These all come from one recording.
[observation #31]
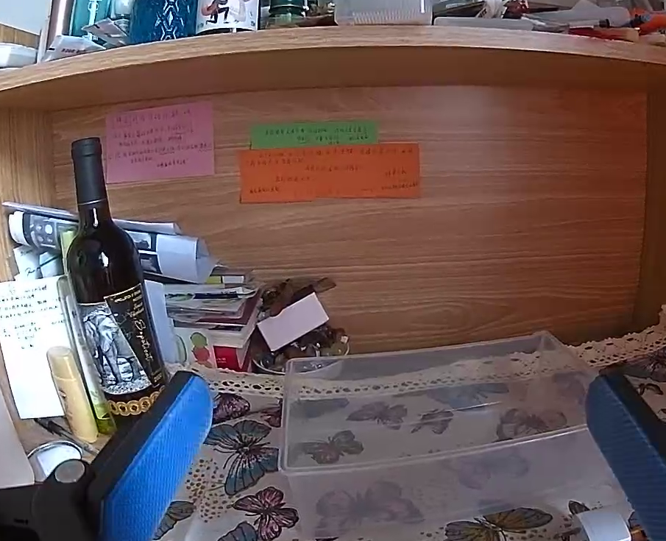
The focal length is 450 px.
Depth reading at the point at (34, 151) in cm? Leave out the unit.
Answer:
44.4
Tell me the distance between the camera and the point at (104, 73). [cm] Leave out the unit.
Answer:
28.5
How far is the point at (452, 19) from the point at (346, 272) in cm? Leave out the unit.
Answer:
32.0
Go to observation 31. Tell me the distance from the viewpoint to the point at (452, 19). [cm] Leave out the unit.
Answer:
26.7
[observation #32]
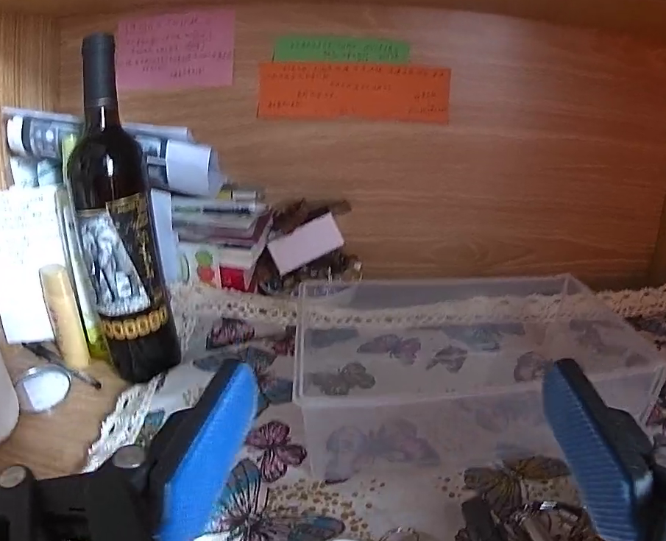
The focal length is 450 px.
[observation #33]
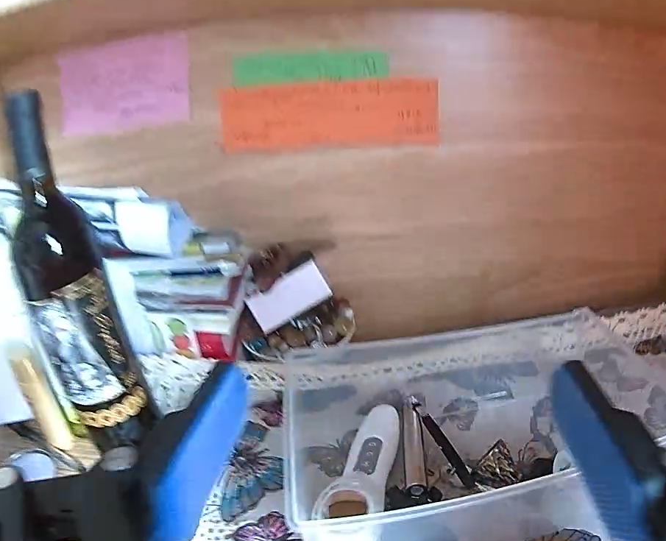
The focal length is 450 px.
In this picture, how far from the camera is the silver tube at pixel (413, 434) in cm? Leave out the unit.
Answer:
31.5
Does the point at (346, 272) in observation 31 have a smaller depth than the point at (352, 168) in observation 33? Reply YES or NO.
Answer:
NO.
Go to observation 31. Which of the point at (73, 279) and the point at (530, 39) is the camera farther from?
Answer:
point at (73, 279)
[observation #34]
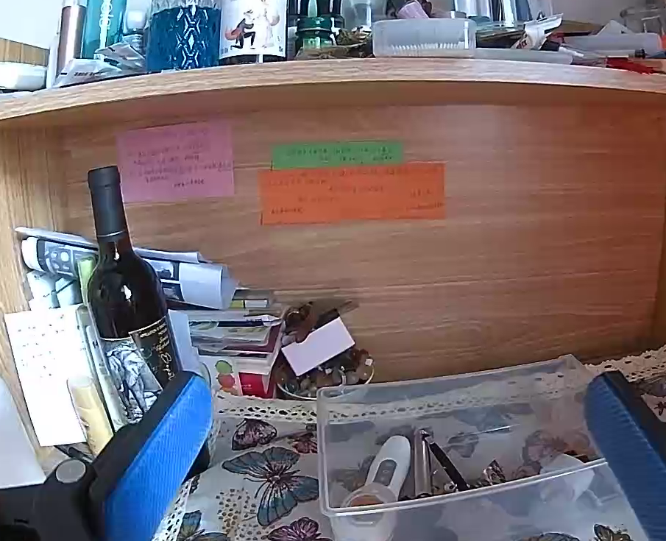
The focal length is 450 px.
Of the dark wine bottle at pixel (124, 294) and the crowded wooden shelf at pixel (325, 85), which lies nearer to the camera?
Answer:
crowded wooden shelf
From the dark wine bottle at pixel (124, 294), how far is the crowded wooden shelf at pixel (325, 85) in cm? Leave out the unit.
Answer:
22.0
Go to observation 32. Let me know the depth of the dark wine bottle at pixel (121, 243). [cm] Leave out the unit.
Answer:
31.9
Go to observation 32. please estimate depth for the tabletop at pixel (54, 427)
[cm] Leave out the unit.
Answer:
30.7
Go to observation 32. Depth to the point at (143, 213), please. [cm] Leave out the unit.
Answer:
33.0
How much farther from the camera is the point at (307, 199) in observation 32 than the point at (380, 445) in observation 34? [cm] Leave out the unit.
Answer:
8.2
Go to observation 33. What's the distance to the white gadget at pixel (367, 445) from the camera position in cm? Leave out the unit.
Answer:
30.6
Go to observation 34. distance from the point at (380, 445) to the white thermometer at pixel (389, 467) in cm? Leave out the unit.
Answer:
5.7
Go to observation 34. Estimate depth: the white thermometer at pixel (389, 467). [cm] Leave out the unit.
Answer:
35.8
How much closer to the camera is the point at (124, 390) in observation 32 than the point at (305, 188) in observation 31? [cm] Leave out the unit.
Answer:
14.3
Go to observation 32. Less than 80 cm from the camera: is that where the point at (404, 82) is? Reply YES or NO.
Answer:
YES.
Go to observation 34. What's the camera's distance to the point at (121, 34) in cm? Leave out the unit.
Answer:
35.6
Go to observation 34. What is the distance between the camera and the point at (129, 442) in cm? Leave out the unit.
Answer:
8.4
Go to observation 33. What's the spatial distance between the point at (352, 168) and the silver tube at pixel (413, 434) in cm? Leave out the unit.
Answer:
24.4
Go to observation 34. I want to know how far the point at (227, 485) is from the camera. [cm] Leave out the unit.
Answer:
36.2
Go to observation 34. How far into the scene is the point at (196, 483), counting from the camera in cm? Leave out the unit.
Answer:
36.4
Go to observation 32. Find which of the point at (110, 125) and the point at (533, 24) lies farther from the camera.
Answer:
point at (533, 24)
